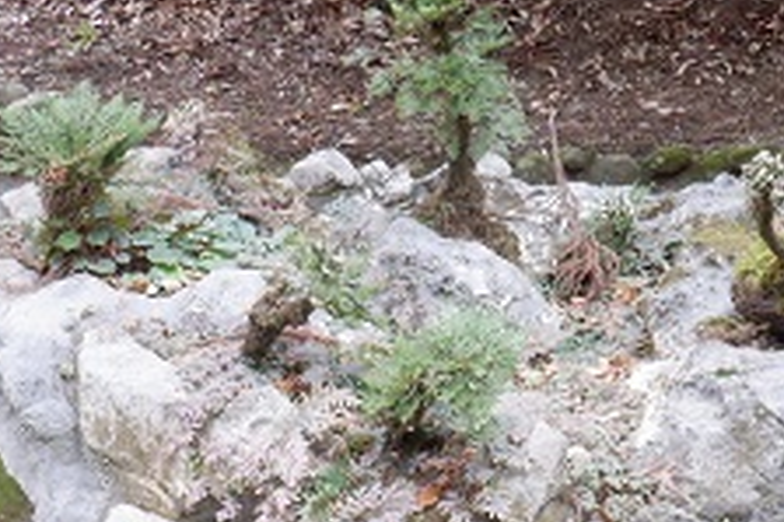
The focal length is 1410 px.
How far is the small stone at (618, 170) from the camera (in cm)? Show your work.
Edges: (587, 170), (642, 170)
Actual size ≈ 30.0 cm
Apparent size = 642 - 587 = 55 px
Distance = focal length · actual size / apparent size = 1410 · 30.0 / 55 = 769.1 cm
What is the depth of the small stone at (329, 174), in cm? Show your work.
Edges: (286, 180), (354, 165)
Actual size ≈ 21.0 cm
Apparent size = √((354 - 286)² + (180 - 165)²) = 70 px
Distance = focal length · actual size / apparent size = 1410 · 21.0 / 70 = 423.0 cm
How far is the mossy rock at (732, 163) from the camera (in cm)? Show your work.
Edges: (698, 161), (761, 150)
Actual size ≈ 33.5 cm
Apparent size = √((761 - 698)² + (161 - 150)²) = 64 px
Distance = focal length · actual size / apparent size = 1410 · 33.5 / 64 = 738.0 cm
